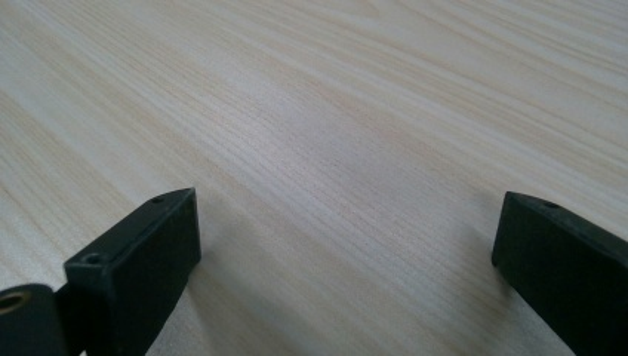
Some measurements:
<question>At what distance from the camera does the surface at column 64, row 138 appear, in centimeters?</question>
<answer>12.0 centimeters</answer>
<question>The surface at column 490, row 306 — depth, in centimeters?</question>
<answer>9.4 centimeters</answer>
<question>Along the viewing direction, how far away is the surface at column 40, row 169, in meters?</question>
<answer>0.114 meters</answer>
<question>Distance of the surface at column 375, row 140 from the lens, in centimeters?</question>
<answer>12.0 centimeters</answer>
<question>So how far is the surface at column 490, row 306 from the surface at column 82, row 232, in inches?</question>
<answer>5.1 inches</answer>
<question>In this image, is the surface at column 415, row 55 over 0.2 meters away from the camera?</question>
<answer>No</answer>
